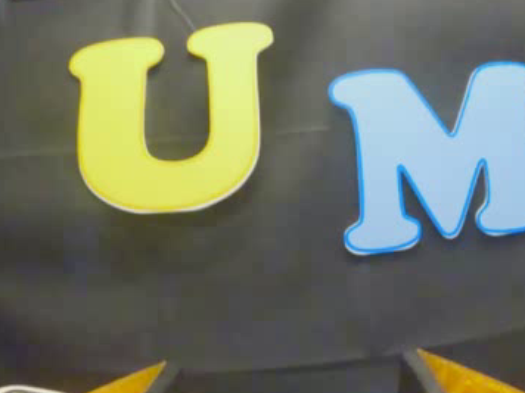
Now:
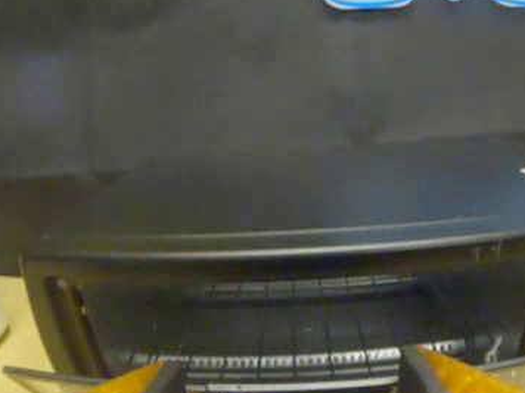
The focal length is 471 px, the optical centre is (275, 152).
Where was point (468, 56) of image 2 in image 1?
[461, 282]
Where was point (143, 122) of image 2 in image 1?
[207, 340]
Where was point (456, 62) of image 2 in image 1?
[452, 288]
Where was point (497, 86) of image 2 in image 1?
[485, 302]
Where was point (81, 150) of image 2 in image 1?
[156, 357]
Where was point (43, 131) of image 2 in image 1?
[123, 340]
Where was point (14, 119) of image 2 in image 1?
[97, 328]
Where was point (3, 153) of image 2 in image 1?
[88, 353]
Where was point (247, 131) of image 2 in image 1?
[288, 349]
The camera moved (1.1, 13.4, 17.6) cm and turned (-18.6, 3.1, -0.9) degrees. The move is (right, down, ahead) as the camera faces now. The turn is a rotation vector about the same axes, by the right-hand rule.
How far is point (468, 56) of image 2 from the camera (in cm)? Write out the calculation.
Same point in image 1: (461, 282)
Lens distortion: too large to triangulate
Depth by eye ~ 51.2 cm
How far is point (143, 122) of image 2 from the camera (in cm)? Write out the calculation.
Same point in image 1: (207, 340)
Lens distortion: too large to triangulate
Depth by eye ~ 53.1 cm
